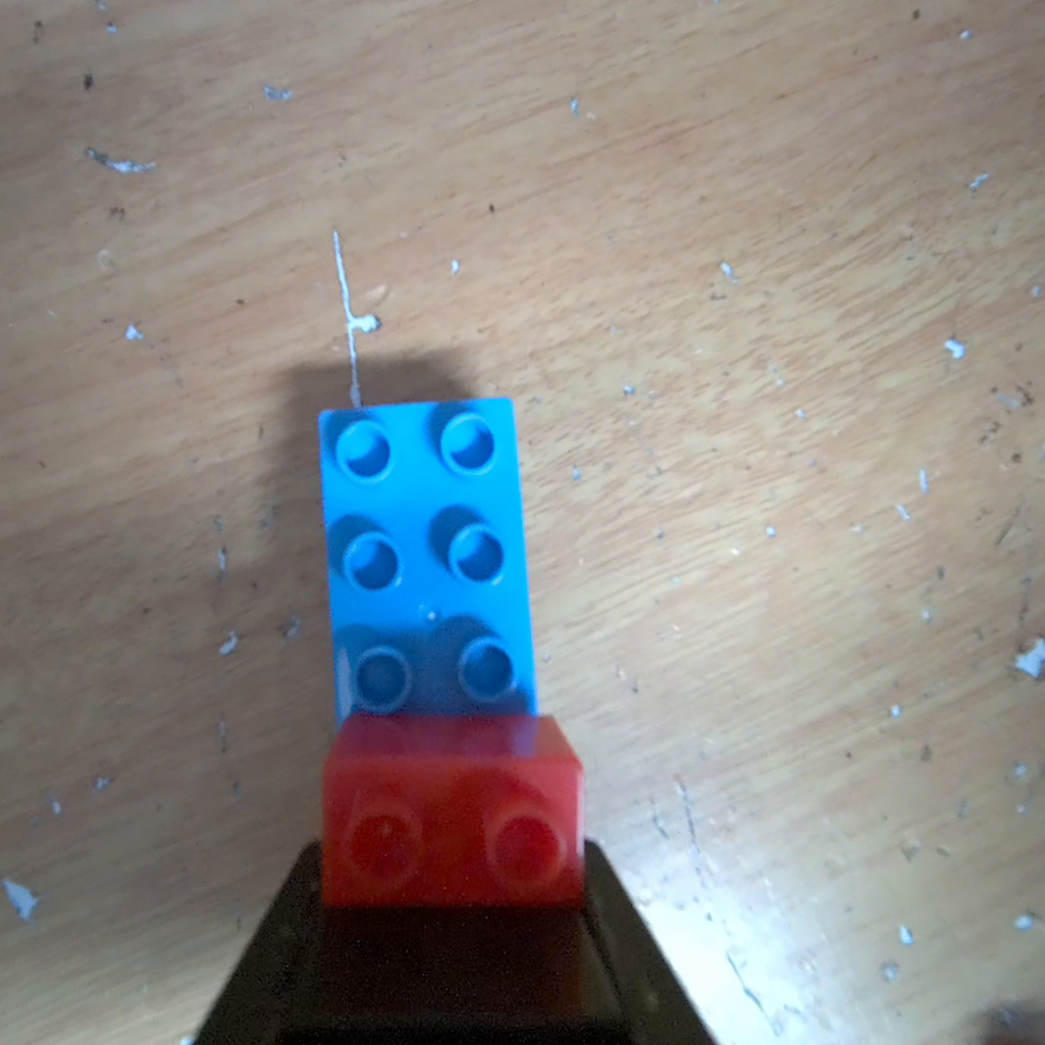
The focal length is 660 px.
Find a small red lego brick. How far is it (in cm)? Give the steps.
Pixel: (450, 796)
Edge pixels: (323, 809), (582, 809)
Apparent span = 582 - 323 = 259 px
True span: about 3.2 cm
Distance from the camera = focal length * true span / apparent span = 660 * 3.2 / 259 = 8.2 cm
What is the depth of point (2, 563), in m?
0.12
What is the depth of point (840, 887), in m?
0.12
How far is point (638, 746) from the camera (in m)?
0.12
